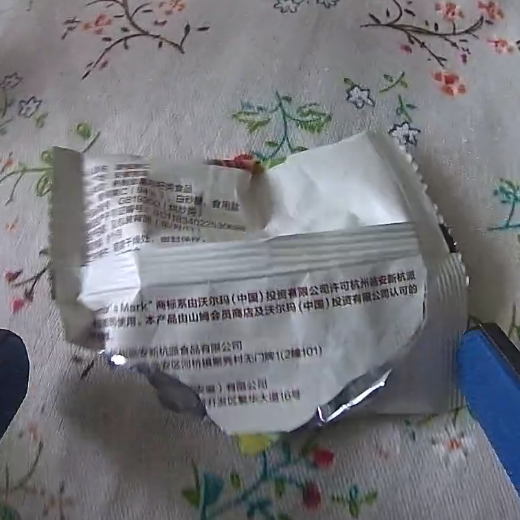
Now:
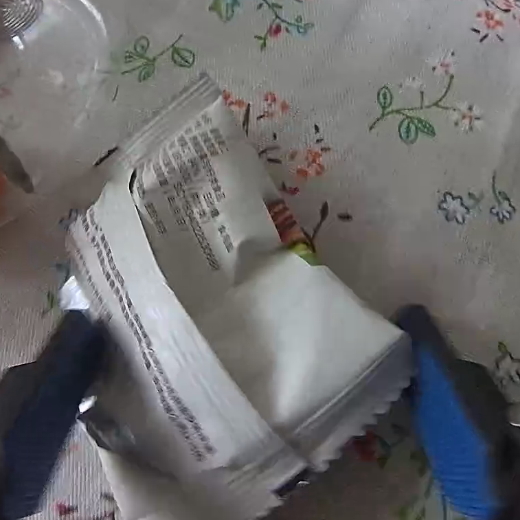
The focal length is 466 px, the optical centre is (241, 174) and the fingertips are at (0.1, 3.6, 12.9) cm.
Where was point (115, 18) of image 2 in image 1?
out of view
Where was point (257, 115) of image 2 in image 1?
out of view
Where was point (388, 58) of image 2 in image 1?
out of view
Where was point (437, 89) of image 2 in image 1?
out of view
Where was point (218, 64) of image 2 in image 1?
out of view
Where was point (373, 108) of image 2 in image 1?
out of view
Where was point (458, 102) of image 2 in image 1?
out of view
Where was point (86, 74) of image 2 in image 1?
[6, 2]
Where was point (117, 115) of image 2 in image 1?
[32, 17]
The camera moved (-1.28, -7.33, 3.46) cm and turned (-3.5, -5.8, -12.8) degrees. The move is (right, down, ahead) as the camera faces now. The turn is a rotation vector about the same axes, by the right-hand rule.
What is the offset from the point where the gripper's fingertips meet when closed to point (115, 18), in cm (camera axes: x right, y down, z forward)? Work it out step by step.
Match in image 1: out of view, so can't triangulate
Depth: about 15.9 cm
Right of the camera: about -4.6 cm
Down from the camera: about -5.7 cm
Offset = (right, down, depth) - fingertips = (-4.6, -5.7, 15.9) - (0.1, 3.6, 12.9) = (-4.7, -9.3, 3.0) cm
Between the fingers? no
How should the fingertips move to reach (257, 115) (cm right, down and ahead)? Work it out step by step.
Match in image 1: out of view, so can't triangulate
Depth: about 13.6 cm
Right of the camera = (x - centre x) * depth / focal length = (257 - 241) * 13.6 / 466 = 0.5 cm
Down from the camera = (y - centre y) * depth / focal length = (115 - 174) * 13.6 / 466 = -1.7 cm
Offset = (right, down, depth) - fingertips = (0.5, -1.7, 13.6) - (0.1, 3.6, 12.9) = (0.4, -5.3, 0.7) cm
Between the fingers? no
